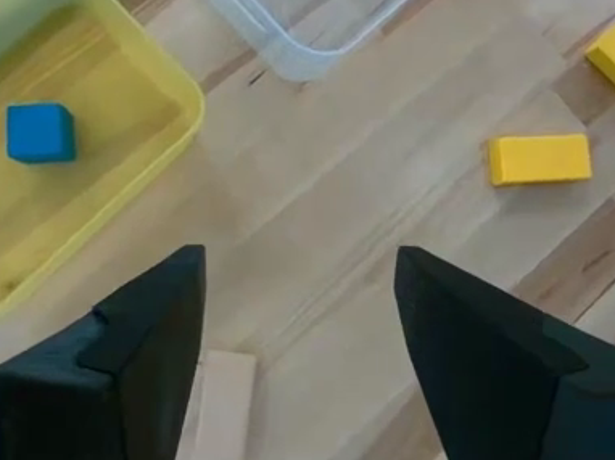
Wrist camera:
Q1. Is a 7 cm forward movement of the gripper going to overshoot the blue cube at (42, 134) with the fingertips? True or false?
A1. false

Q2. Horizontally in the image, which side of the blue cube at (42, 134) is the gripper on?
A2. right

